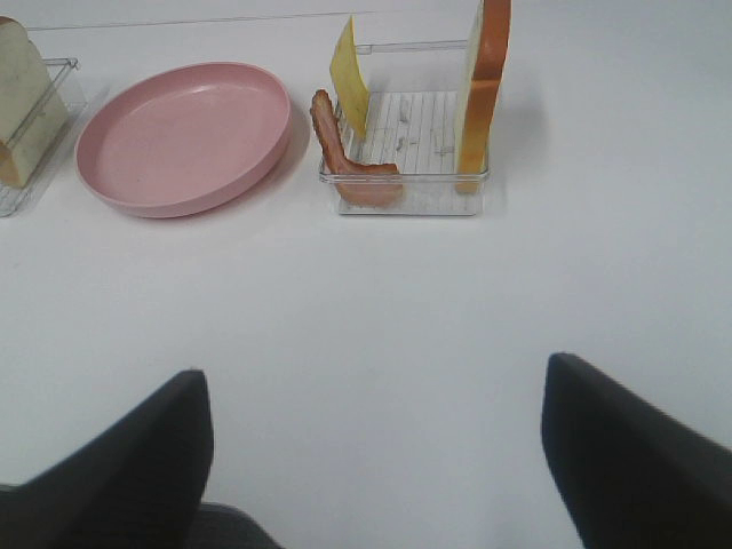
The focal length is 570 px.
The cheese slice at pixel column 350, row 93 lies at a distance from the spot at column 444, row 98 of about 102 millimeters.
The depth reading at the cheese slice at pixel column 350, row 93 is 527 millimeters.
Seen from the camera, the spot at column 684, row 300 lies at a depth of 393 millimeters.
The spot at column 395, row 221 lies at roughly 474 millimeters from the camera.
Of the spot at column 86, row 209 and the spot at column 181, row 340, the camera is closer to the spot at column 181, row 340.
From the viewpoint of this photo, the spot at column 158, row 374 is 406 millimeters away.
